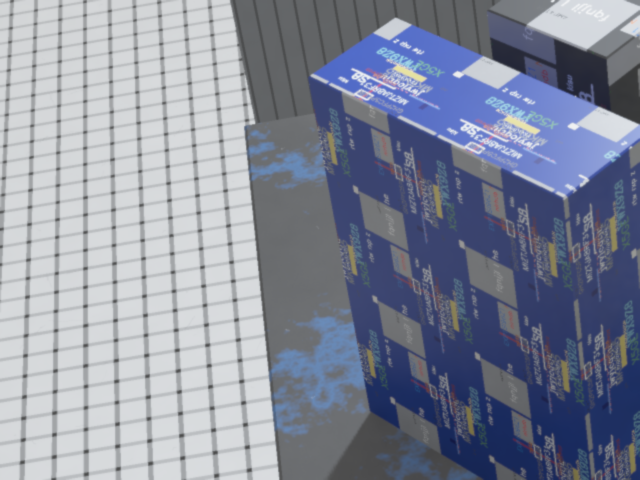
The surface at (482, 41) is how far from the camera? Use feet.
5.5 ft.
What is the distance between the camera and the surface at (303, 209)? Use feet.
4.1 ft.
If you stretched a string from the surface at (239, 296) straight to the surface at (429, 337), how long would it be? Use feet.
4.9 ft.
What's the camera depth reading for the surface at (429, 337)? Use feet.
3.4 ft.
